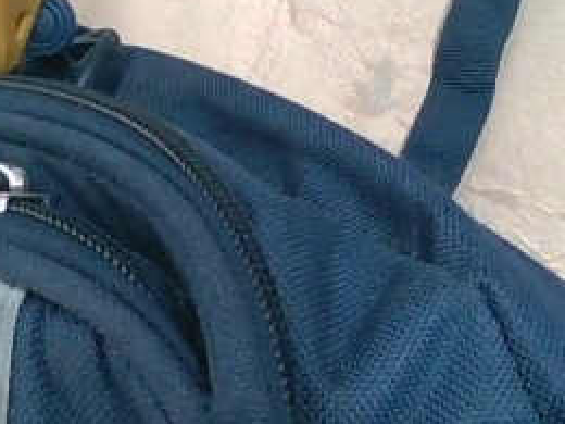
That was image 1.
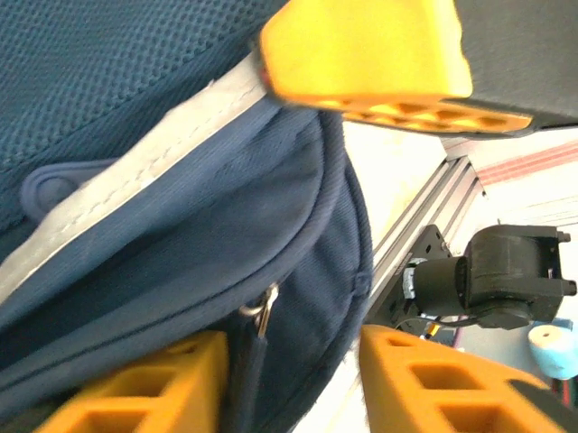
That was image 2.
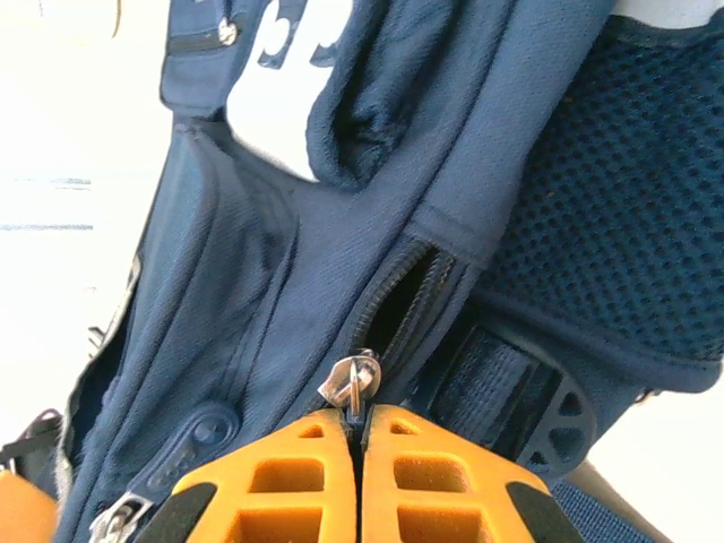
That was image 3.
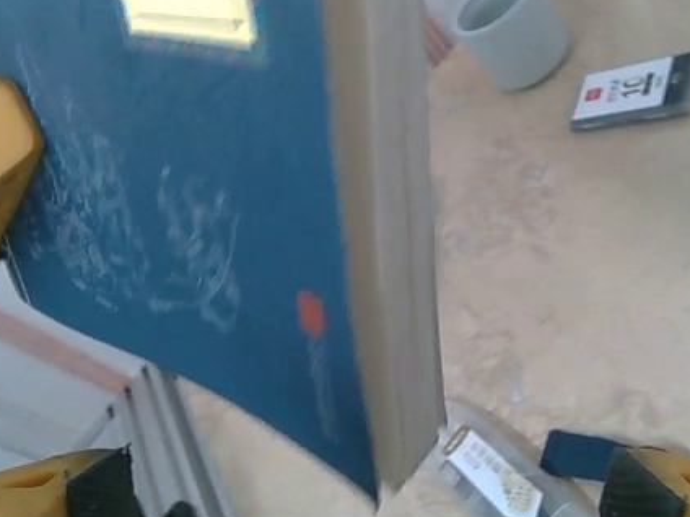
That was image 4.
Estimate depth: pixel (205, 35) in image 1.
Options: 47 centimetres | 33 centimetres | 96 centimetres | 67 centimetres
33 centimetres
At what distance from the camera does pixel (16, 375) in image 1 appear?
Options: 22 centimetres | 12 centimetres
12 centimetres
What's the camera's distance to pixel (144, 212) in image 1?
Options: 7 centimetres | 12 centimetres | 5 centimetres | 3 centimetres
12 centimetres
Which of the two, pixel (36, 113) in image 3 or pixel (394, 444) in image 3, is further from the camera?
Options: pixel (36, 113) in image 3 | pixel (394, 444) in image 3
pixel (36, 113) in image 3
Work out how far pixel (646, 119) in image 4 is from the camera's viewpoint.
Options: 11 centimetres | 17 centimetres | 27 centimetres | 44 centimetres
44 centimetres
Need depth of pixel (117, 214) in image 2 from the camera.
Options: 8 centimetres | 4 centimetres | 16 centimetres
8 centimetres
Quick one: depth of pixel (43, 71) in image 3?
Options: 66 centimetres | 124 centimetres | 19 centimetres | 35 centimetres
66 centimetres
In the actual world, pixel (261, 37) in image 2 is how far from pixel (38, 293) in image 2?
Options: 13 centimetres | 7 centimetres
7 centimetres
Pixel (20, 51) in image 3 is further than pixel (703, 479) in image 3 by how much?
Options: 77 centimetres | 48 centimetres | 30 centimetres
48 centimetres
